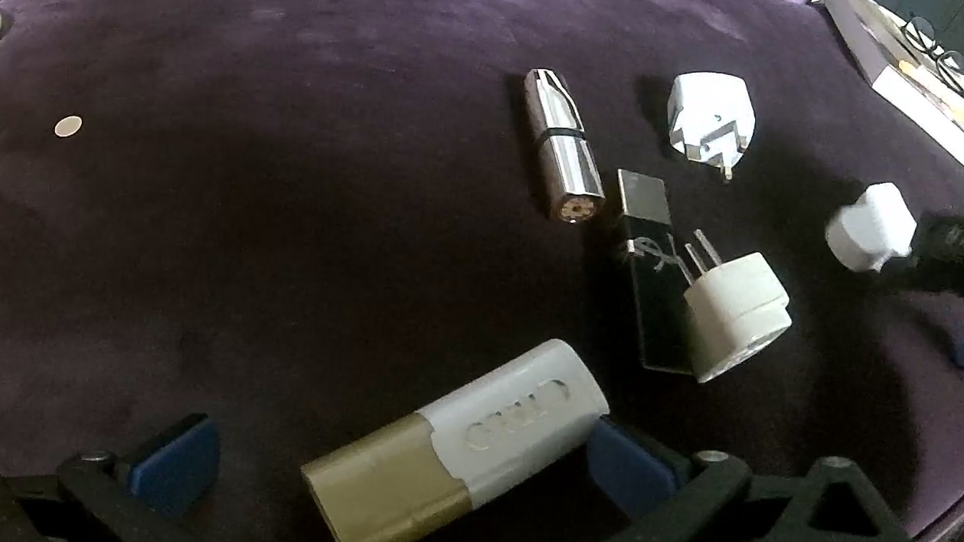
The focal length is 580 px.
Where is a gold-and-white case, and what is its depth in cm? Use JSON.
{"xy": [456, 455], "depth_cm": 13.6}
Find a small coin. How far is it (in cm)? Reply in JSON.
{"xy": [67, 125], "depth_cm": 19.3}
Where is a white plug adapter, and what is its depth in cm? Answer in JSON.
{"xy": [709, 118], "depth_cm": 22.0}
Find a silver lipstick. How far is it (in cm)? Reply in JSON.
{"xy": [563, 148], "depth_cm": 20.0}
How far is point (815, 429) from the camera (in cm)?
17.6
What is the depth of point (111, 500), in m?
0.075
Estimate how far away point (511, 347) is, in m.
0.173
